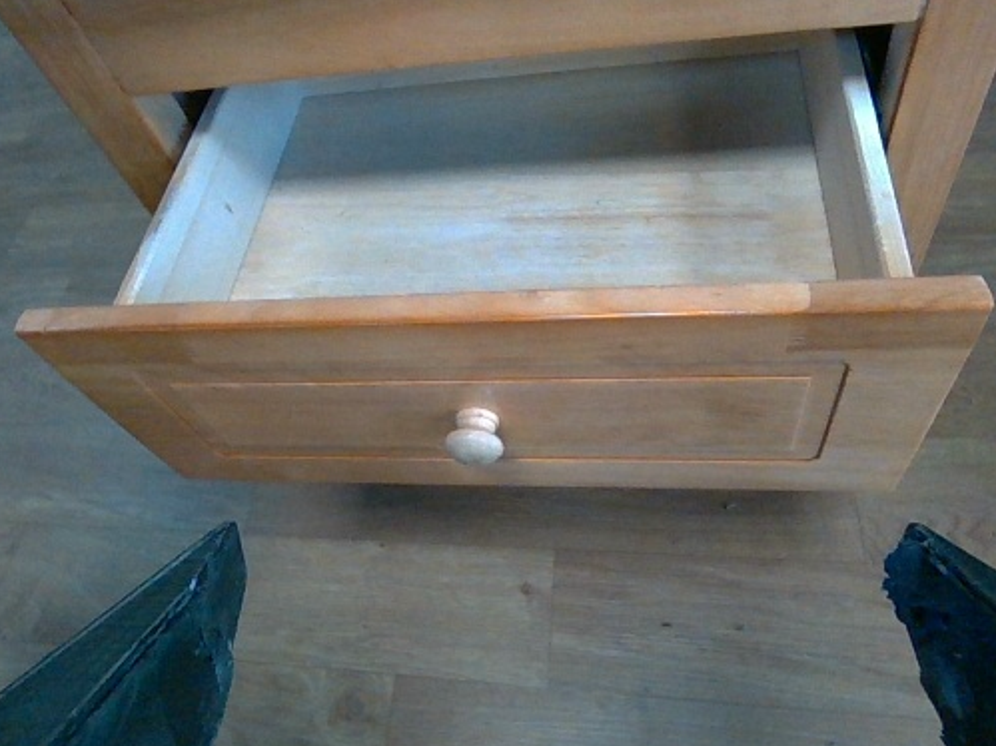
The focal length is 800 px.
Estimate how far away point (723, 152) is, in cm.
44.3
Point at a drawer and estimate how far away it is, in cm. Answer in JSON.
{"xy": [621, 266], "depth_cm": 41.6}
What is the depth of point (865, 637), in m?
0.569
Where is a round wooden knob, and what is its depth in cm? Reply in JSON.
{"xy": [476, 443], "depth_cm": 34.4}
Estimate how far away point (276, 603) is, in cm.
66.8
